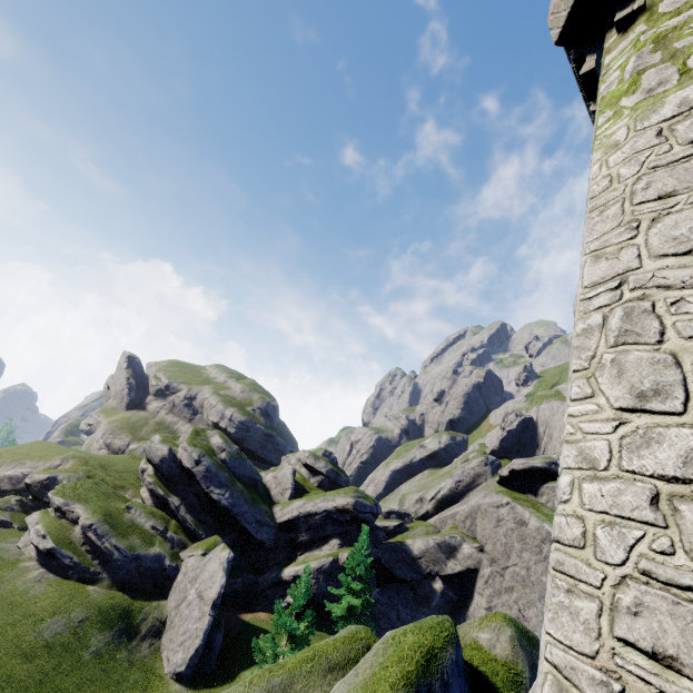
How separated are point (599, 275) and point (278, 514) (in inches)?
1709

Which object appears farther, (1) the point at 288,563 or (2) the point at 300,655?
(1) the point at 288,563

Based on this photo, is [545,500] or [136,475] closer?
[545,500]

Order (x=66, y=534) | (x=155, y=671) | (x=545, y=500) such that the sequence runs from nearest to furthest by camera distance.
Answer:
(x=155, y=671), (x=66, y=534), (x=545, y=500)

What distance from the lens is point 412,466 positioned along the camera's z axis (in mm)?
74889

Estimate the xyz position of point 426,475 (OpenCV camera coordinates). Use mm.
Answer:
(16334, 26534, 72690)

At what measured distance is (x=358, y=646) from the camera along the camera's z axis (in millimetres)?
6167

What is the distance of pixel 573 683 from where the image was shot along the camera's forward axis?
7.63 feet

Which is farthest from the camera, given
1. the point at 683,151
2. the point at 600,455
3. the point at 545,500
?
the point at 545,500

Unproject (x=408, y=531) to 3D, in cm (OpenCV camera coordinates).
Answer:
(797, 2384, 4562)

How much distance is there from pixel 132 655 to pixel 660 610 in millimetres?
38449

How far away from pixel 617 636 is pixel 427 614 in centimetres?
4619

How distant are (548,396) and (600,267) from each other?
80.2 m

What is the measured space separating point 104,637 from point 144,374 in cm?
5741

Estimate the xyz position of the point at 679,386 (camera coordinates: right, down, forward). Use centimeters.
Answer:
(243, 30, 260)

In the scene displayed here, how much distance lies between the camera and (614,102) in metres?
4.38

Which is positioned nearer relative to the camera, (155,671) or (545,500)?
(155,671)

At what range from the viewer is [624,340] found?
118 inches

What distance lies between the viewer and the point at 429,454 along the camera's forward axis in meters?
75.2

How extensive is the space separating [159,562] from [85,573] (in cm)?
589

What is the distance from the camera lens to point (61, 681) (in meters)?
23.0

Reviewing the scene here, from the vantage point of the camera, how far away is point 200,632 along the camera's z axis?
27.8 m

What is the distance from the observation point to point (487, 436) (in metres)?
74.2
